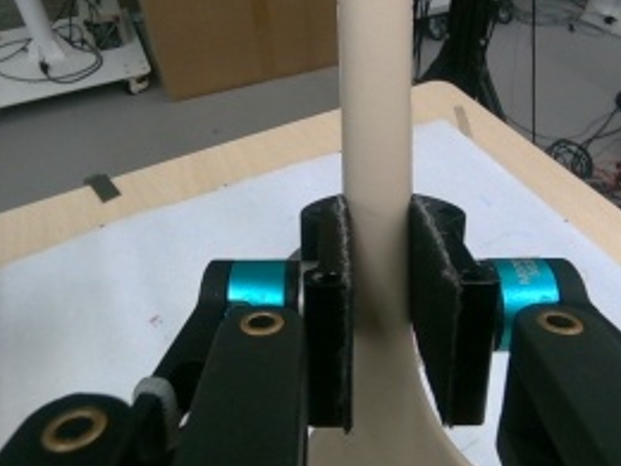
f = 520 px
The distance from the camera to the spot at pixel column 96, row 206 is 54.5 centimetres.
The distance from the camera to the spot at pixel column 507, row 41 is 214.6 centimetres.
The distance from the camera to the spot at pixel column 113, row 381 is 37.9 centimetres.
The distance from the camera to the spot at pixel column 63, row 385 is 37.9 centimetres.
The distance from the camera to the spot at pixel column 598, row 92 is 183.5 centimetres.
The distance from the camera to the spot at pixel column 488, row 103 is 144.1 centimetres.
